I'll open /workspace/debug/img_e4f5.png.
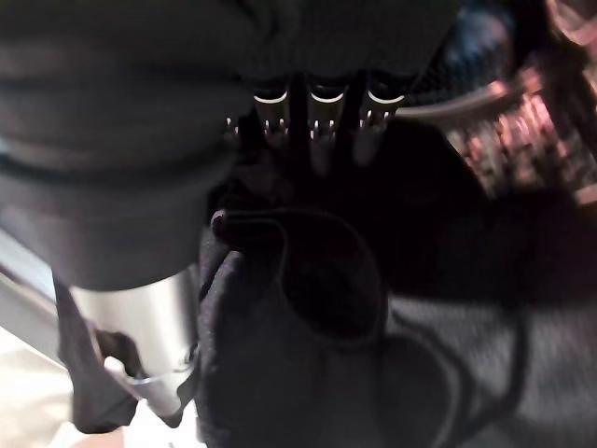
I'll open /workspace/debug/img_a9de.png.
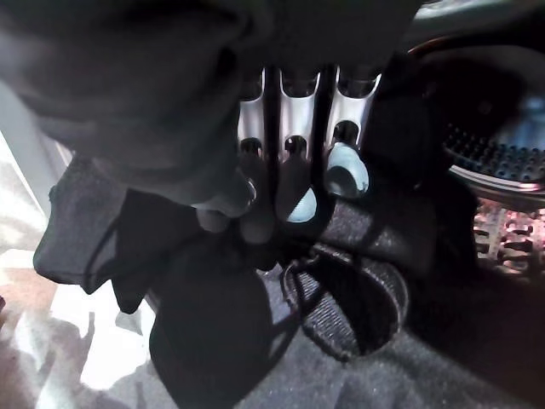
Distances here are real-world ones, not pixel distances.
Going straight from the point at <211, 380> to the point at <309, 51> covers 128 millimetres.
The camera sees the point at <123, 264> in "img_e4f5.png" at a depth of 66 millimetres.
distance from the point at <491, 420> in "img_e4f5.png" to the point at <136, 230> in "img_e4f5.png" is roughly 145 millimetres
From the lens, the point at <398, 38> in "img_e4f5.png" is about 62 millimetres away.
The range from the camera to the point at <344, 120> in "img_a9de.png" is 93 millimetres.
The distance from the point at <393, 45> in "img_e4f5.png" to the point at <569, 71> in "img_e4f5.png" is 116 millimetres.
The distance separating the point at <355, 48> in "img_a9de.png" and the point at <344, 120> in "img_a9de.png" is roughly 27 millimetres.
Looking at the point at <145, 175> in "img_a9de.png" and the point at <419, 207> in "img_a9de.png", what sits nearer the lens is the point at <145, 175> in "img_a9de.png".
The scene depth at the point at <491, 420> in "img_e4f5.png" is 116 millimetres.
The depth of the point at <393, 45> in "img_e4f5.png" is 64 millimetres.
